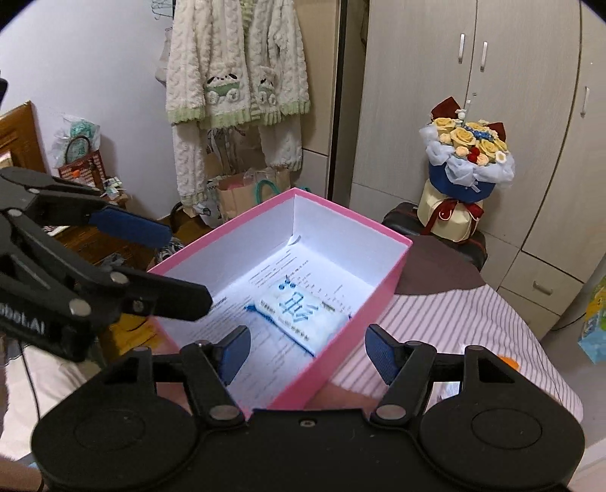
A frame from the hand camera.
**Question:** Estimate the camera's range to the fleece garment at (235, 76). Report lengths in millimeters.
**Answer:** around 763 millimeters

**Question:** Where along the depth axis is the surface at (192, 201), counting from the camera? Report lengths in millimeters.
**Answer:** around 1013 millimeters

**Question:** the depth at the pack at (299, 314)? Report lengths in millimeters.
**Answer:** around 365 millimeters

